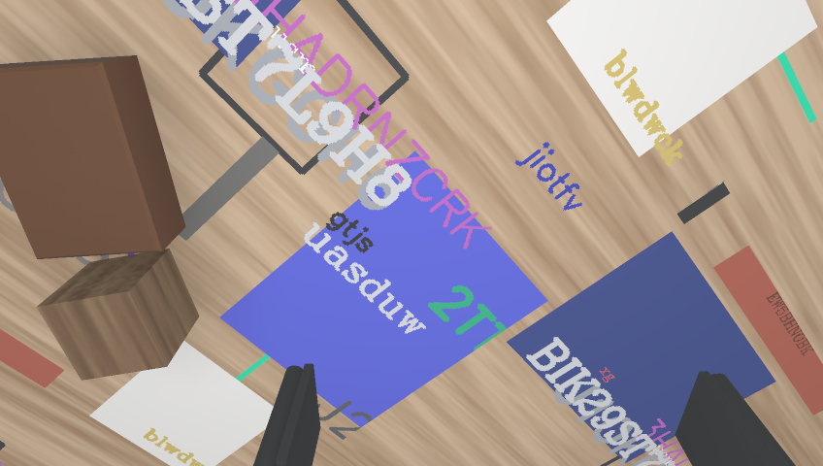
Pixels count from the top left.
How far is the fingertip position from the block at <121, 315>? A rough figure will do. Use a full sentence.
The separation between the fingertips and the block at <121, 315> measures 13 centimeters.
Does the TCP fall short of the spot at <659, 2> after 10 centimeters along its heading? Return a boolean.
False
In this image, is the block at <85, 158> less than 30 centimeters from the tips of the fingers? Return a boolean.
True
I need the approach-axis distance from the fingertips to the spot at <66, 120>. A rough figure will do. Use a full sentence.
The gripper's remaining advance to be level with the spot at <66, 120> is 5 centimeters.
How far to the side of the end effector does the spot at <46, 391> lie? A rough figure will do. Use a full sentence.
Measured sideways from the fingers, the position of the spot at <46, 391> is 19 centimeters left.
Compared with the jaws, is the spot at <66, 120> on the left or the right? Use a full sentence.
Aligning the TCP with the spot at <66, 120> requires a shift to the left.
